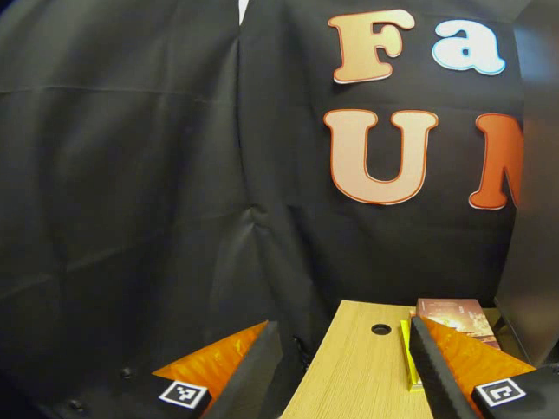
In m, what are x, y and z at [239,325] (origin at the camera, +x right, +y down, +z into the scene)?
(-0.156, 0.440, 0.879)

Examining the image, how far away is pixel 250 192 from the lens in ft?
3.038

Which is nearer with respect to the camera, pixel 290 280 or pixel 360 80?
pixel 360 80

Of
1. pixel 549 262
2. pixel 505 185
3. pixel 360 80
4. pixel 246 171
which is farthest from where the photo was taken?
pixel 246 171

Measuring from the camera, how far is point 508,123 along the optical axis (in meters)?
0.570

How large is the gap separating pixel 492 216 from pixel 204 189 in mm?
862

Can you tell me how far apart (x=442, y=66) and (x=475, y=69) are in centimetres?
11.1

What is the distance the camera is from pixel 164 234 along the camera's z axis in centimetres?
70.1

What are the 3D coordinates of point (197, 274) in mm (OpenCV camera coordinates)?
(-250, 214, 783)

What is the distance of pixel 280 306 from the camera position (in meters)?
1.003

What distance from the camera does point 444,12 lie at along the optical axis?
23.25 inches

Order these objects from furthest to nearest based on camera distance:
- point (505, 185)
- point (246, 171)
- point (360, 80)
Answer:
point (246, 171) > point (360, 80) > point (505, 185)

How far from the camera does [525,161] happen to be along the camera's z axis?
454mm

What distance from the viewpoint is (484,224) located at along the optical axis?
0.671 meters

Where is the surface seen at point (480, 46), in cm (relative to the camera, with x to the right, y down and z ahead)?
(59.6, -60.6, 57.0)

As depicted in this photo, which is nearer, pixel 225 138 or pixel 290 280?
pixel 225 138

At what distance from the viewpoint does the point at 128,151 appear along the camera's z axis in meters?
0.597

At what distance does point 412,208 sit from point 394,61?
0.536m

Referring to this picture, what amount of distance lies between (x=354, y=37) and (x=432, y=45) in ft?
0.844

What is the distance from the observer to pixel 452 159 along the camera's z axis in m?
0.687

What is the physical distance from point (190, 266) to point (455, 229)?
79.1 cm

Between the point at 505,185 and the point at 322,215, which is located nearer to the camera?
the point at 505,185

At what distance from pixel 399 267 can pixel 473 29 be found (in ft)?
3.174
